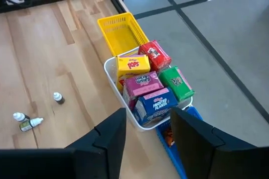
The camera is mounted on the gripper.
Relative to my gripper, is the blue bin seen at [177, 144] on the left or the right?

right

